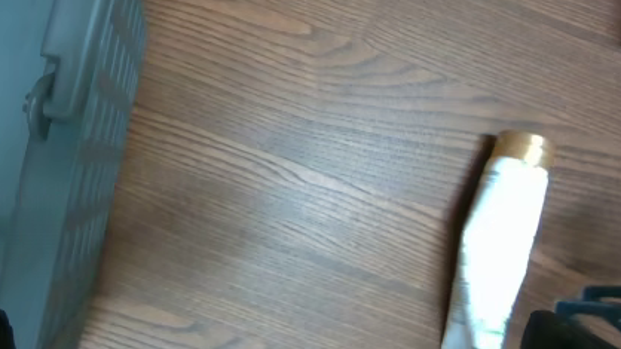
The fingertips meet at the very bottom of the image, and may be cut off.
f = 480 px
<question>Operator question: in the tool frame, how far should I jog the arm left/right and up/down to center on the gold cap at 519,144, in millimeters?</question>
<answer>230 millimeters to the right / 98 millimeters down</answer>
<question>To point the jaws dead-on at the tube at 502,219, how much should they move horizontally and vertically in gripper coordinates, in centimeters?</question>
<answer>20.8 centimeters to the right / 14.8 centimeters down</answer>
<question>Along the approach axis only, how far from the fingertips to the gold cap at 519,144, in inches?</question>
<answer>12.6 inches</answer>
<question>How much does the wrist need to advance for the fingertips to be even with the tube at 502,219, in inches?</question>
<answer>10.9 inches</answer>
